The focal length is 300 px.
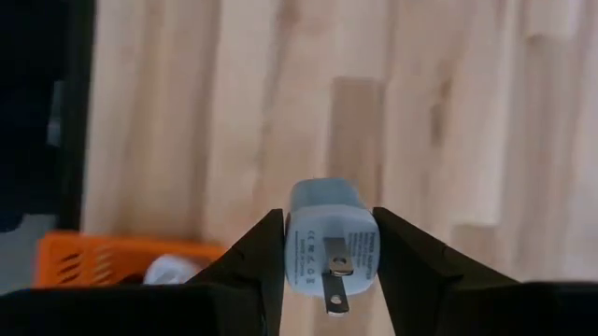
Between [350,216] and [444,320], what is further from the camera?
[350,216]

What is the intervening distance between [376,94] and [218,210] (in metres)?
0.15

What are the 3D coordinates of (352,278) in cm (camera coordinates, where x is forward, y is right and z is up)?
(9.5, 1.4, -3.4)

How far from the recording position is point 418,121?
22.7 centimetres

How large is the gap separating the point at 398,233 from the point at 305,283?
34 mm

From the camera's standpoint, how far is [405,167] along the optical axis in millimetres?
228

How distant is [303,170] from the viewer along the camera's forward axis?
0.23 meters

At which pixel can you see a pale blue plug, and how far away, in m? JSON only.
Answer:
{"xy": [329, 245], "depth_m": 0.091}

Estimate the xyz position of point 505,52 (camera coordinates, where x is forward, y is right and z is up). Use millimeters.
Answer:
(225, 149, 88)

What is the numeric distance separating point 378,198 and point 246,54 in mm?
149

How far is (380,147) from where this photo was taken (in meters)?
0.23

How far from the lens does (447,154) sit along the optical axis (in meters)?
0.23

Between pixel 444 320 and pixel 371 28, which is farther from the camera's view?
pixel 371 28

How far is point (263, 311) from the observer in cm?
6.6

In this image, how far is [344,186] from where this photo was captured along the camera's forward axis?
11.4 cm

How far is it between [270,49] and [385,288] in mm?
196

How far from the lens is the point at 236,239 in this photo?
234 millimetres

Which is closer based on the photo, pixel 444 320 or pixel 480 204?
pixel 444 320
